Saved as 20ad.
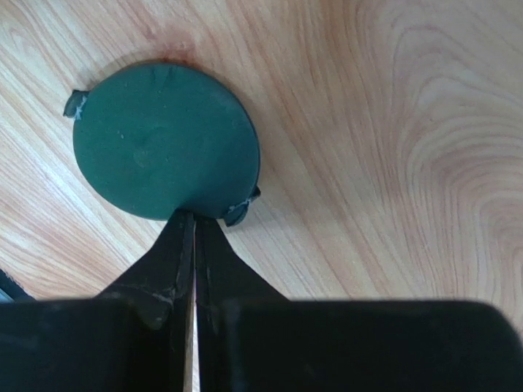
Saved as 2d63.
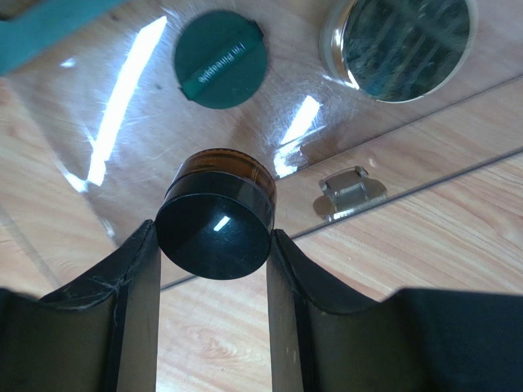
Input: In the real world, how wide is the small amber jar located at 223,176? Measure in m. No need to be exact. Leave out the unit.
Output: 0.04
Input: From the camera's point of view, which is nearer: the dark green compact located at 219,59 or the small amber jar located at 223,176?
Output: small amber jar
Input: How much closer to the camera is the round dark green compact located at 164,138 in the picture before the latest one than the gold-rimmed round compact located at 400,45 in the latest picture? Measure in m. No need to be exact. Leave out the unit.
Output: 0.02
